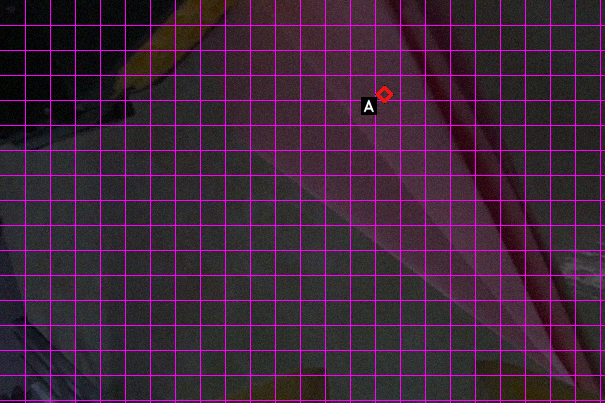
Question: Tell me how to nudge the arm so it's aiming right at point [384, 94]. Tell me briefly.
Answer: About 3 mm to the left and 23 mm up.

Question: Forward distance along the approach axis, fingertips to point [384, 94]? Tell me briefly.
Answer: Close to 75 mm.

